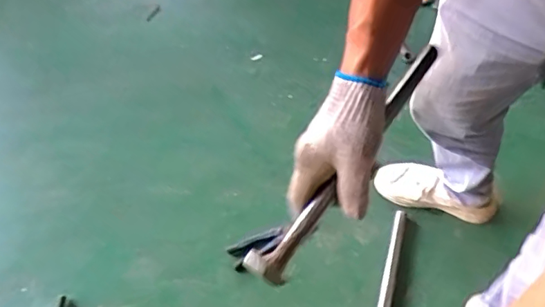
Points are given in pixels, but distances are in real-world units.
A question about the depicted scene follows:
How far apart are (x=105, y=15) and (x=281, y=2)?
0.55 meters

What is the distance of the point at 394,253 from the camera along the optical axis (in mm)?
1121

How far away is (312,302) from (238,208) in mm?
321

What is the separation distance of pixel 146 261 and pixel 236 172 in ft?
1.04

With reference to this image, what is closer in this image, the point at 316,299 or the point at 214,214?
the point at 316,299

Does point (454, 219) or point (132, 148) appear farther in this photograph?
point (132, 148)

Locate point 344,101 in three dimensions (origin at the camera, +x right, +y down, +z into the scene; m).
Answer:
(0.066, -0.048, 0.463)

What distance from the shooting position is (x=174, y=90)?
1.43 metres

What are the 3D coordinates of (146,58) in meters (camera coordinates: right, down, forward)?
(-0.371, -0.281, 1.489)

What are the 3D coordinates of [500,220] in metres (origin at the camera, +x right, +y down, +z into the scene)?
(0.555, 0.164, 1.227)

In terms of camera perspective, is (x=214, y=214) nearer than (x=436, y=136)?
No

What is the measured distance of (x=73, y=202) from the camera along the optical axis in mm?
1323

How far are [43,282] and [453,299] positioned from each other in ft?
3.12

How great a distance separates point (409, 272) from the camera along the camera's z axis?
111.9 cm

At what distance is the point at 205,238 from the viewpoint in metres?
1.25

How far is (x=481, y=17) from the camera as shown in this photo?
2.129ft

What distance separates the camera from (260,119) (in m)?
1.39

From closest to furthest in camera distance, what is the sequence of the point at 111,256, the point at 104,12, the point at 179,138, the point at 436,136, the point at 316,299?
the point at 436,136, the point at 316,299, the point at 111,256, the point at 179,138, the point at 104,12

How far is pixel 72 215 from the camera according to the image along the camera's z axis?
1295 mm

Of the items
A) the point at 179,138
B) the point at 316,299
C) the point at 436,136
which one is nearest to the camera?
the point at 436,136

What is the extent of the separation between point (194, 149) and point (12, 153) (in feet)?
1.63

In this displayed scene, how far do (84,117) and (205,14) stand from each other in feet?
1.57

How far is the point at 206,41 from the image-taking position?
1.50m
